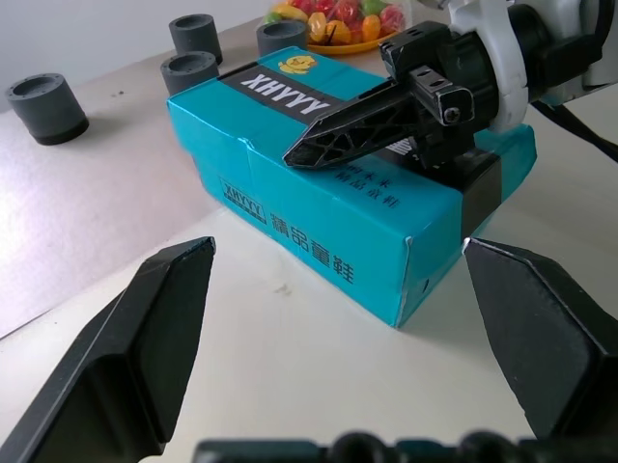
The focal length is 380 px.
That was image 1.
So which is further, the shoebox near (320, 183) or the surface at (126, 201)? surface at (126, 201)
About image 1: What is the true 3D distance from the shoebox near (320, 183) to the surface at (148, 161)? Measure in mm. 216
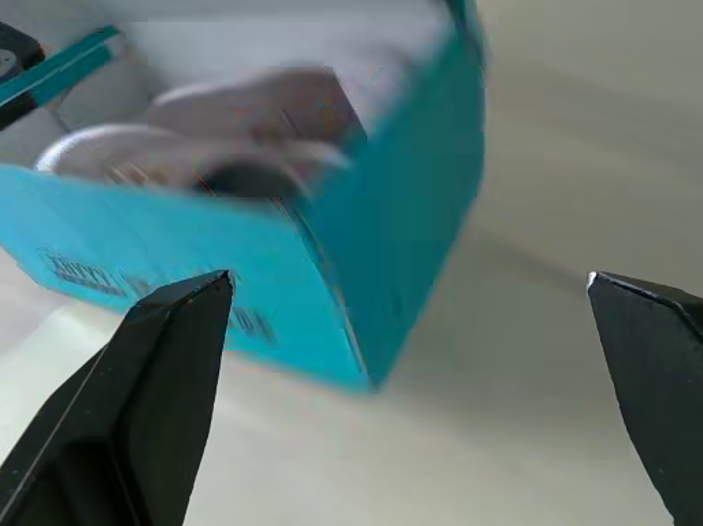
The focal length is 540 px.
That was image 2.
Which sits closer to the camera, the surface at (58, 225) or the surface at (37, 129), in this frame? surface at (58, 225)
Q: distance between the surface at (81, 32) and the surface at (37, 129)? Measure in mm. 73
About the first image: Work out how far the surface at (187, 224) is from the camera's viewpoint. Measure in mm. 282
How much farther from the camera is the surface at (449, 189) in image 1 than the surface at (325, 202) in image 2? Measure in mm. 50
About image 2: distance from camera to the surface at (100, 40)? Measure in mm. 266
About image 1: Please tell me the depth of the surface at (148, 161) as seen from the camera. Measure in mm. 343
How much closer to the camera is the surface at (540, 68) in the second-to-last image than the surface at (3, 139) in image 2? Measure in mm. 67
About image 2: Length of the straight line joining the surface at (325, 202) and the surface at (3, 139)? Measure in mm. 174
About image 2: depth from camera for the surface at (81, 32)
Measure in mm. 283
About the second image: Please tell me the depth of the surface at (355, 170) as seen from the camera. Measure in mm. 143
